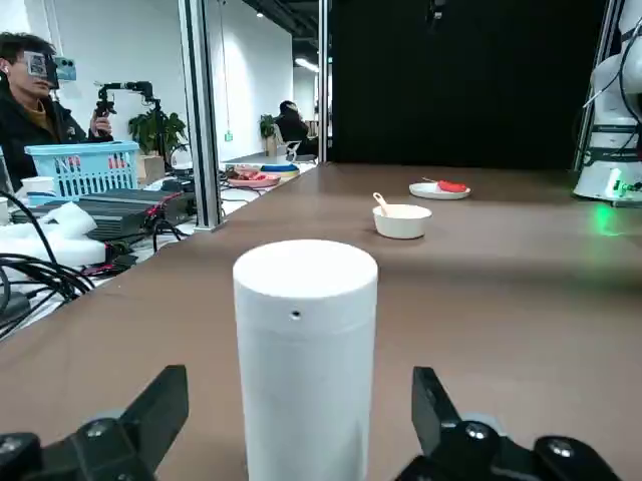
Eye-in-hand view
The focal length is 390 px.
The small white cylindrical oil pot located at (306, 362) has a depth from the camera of 5.6 inches.
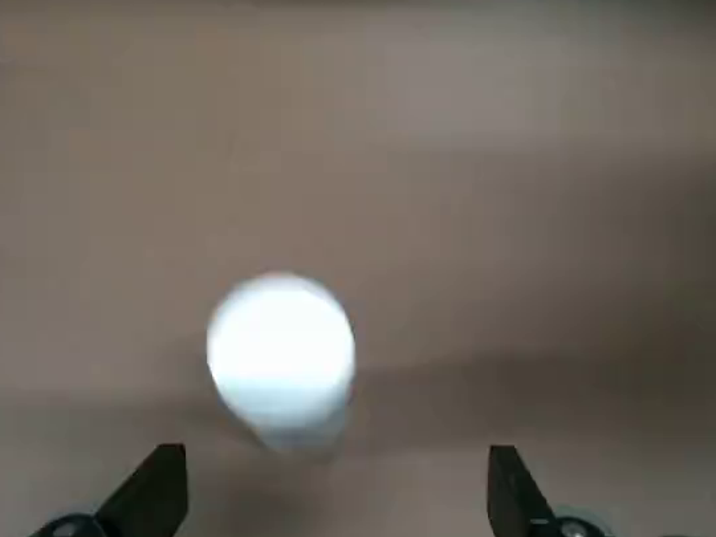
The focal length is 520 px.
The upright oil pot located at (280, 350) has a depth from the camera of 8.4 inches.
